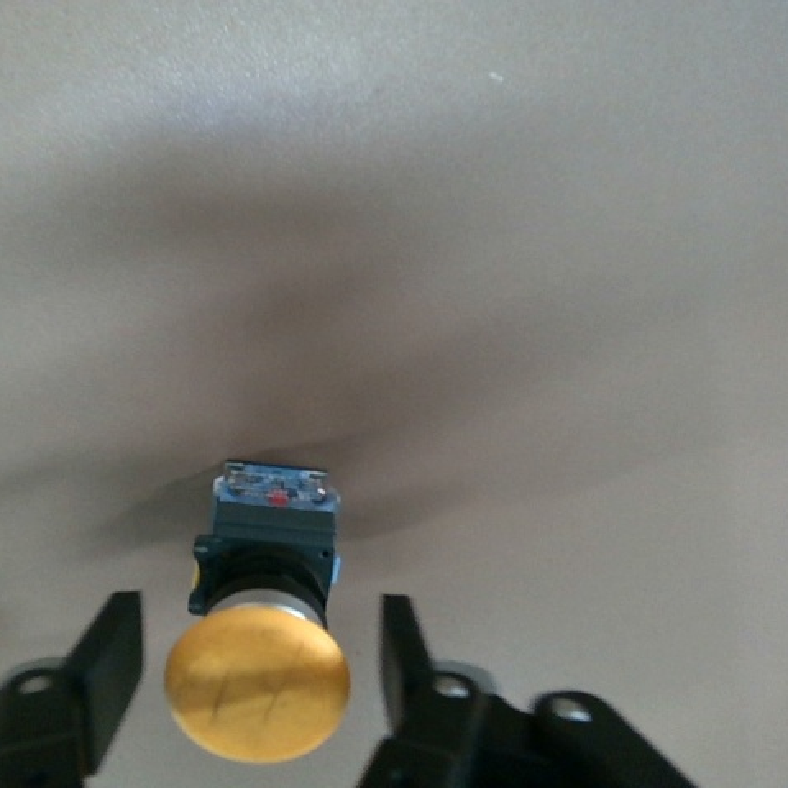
depth from camera for the yellow button at (258, 682)
Around 12.6 cm
